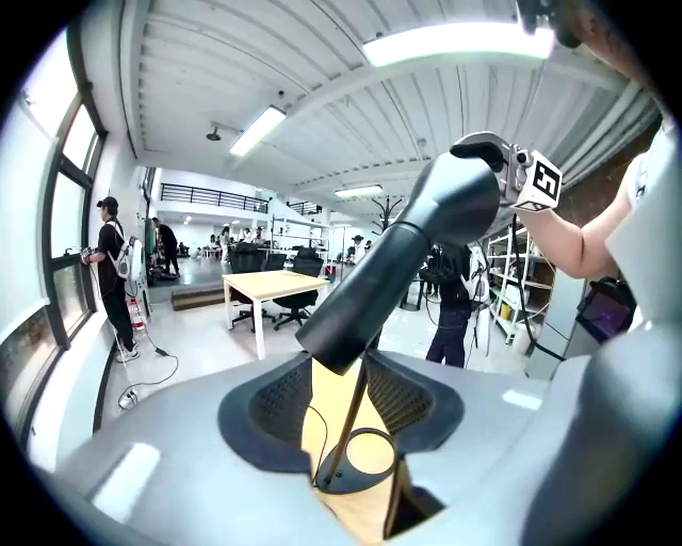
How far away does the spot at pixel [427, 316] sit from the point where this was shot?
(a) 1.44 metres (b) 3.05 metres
(b) 3.05 metres

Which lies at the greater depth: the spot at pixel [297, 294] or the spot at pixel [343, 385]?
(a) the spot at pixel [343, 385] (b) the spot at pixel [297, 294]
(b) the spot at pixel [297, 294]

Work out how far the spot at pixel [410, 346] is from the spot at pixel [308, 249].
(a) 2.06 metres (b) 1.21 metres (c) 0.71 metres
(a) 2.06 metres

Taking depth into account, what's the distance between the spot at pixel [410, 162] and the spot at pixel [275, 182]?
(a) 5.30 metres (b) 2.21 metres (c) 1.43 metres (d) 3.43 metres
(d) 3.43 metres

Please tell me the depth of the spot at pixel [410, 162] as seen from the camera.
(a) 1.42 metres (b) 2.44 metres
(b) 2.44 metres

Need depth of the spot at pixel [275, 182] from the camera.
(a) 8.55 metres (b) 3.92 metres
(b) 3.92 metres

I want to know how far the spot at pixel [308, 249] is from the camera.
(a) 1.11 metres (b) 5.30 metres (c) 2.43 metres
(c) 2.43 metres

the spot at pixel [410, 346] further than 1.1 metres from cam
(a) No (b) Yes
(b) Yes

